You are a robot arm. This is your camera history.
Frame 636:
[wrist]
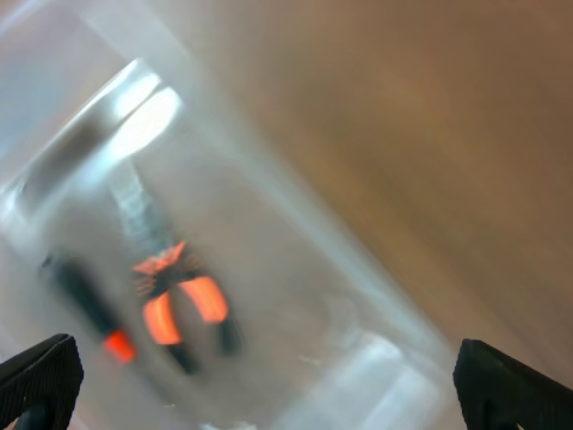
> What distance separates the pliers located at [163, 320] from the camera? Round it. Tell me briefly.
The depth is 12 inches.
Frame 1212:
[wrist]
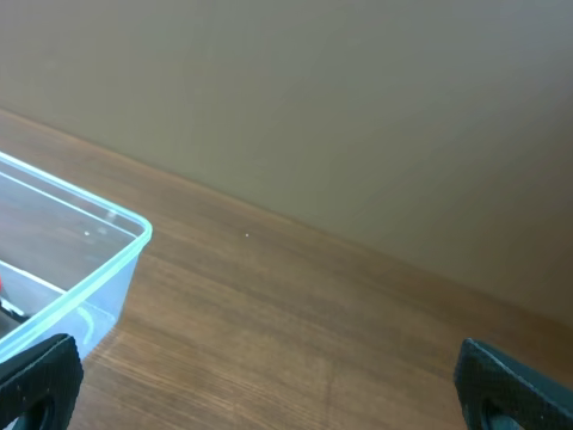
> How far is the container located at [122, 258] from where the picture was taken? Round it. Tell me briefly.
About 10 inches from the camera.
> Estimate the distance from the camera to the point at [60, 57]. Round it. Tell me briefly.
Estimated at 23 inches.
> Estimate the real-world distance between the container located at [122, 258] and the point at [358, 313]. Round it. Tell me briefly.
Approximately 12 inches.
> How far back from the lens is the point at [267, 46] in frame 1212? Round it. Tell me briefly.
Approximately 22 inches.
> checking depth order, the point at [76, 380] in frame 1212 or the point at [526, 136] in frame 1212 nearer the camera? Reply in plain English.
The point at [76, 380] in frame 1212, by the look of it.
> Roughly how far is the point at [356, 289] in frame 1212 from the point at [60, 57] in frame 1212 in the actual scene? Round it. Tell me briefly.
That's roughly 22 inches.
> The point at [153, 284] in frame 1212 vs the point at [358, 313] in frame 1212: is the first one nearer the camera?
yes
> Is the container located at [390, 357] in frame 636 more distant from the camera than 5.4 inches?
yes
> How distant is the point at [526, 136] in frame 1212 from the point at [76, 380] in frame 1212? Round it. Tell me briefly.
I'd say 25 inches.
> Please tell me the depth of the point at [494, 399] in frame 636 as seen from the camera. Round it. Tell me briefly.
3 inches.
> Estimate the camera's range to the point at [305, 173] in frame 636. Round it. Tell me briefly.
13 inches, roughly.
